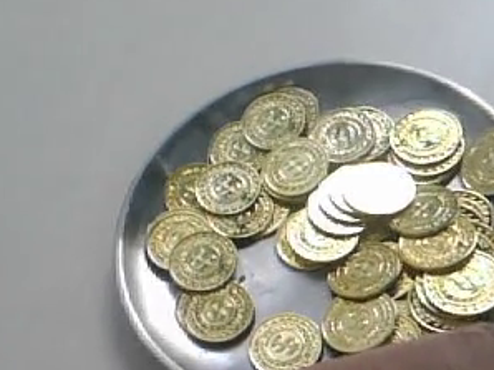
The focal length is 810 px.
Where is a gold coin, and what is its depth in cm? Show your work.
Pixel: (285, 342)
Endpoints: (249, 351), (320, 334)
Apparent size = √((320 − 249)² + (351 − 334)²) = 73 px
Physical size ≈ 3.3 cm
Depth = focal length × physical size / apparent size = 810 × 3.3 / 73 = 36.6 cm
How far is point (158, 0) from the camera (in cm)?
52.2
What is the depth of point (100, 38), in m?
0.516
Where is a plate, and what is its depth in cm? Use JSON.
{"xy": [397, 88], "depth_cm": 42.5}
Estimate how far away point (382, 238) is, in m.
0.388
